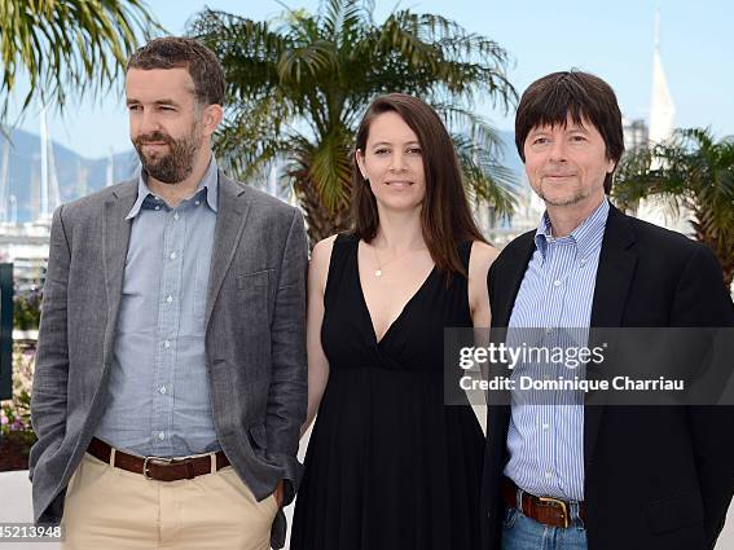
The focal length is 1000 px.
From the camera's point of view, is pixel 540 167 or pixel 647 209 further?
pixel 647 209

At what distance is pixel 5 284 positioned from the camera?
21.4ft

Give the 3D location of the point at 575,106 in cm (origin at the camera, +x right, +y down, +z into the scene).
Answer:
(55, -45, 264)

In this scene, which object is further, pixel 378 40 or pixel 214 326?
pixel 378 40

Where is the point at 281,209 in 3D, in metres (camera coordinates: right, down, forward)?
(-0.27, -0.21, 3.12)

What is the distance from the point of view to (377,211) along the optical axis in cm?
352

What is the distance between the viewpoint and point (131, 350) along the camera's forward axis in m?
2.89

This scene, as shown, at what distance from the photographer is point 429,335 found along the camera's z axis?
10.4 feet

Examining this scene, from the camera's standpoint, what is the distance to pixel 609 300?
2.52m

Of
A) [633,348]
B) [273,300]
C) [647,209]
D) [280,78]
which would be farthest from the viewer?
[647,209]

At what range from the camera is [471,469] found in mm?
3203

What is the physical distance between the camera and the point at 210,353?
288cm

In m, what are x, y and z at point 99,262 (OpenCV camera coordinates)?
(-0.79, -0.04, 2.95)

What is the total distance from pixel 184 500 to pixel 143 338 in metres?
0.49

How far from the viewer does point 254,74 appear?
431 inches

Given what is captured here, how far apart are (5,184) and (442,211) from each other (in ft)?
139

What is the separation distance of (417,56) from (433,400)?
764 cm

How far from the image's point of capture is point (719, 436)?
2.48m

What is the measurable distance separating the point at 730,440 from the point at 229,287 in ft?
4.71

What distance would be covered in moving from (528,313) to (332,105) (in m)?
8.34

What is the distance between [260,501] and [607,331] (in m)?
1.17

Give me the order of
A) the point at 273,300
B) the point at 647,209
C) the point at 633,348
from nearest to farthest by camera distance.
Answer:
the point at 633,348, the point at 273,300, the point at 647,209

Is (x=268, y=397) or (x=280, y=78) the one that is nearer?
(x=268, y=397)
